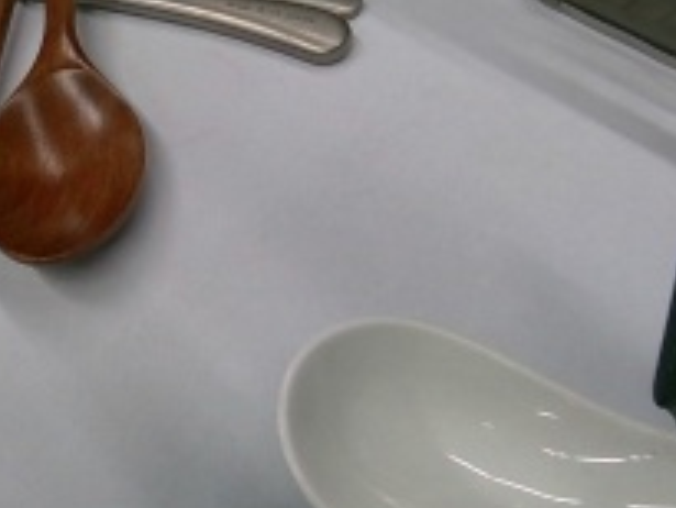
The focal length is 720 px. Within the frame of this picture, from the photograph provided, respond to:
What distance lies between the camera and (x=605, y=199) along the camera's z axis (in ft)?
0.568

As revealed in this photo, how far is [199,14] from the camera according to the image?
0.209 meters

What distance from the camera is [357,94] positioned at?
19.4 cm

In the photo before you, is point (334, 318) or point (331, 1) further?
point (331, 1)

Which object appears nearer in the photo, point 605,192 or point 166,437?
point 166,437

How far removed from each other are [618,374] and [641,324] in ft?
0.042

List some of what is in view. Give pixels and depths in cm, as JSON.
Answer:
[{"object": "white ceramic spoon", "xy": [486, 466], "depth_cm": 13.1}]

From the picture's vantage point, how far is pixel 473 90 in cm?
19.4

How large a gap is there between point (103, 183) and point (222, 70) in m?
0.057

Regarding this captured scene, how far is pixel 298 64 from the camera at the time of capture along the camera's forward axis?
0.660 feet

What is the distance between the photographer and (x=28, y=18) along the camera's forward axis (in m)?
0.216

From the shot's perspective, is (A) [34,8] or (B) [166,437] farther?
(A) [34,8]

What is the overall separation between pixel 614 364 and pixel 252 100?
0.109 m

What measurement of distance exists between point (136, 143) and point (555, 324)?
4.07 inches

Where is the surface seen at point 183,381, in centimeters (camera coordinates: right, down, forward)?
(-3.2, 2.6, 14.6)

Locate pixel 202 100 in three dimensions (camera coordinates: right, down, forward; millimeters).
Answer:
(-38, -42, 194)

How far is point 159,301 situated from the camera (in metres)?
0.157

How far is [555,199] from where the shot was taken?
0.568 feet
